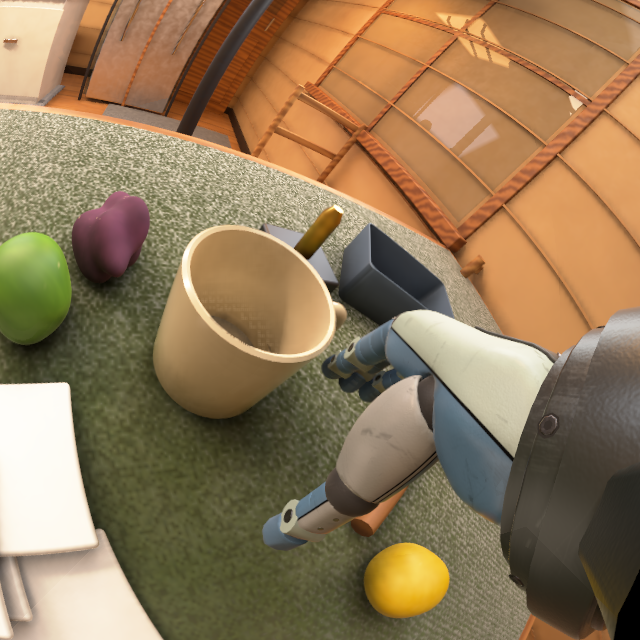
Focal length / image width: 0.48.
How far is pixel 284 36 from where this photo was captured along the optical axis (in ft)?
6.742

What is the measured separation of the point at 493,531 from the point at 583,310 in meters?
0.694

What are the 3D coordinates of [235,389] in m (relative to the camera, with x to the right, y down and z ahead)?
(-0.043, 0.035, 0.149)

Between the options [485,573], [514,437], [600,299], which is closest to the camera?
[514,437]

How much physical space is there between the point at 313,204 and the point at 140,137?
0.290 metres

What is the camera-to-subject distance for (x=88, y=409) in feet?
0.450

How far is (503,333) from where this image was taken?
83.3 cm

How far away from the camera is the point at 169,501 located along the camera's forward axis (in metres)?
0.138

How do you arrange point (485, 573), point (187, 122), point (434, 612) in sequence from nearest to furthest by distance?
point (434, 612) < point (485, 573) < point (187, 122)

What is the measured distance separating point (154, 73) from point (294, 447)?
2.700m

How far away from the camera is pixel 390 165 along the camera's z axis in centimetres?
110.2

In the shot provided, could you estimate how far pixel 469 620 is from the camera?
177 millimetres

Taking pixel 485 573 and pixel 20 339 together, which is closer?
pixel 20 339

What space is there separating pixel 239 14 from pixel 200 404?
3272mm

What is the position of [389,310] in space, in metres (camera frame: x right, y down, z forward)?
(0.082, -0.011, 0.355)

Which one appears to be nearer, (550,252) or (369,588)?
(369,588)

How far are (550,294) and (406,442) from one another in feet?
3.055

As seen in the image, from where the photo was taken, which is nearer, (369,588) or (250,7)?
(369,588)

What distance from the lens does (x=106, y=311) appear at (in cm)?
17.7

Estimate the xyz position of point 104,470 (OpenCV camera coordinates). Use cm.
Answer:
(-11.9, 8.3, 12.5)

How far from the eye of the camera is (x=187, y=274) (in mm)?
125

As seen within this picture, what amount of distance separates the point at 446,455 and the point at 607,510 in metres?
0.046

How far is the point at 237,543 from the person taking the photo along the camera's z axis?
144 millimetres
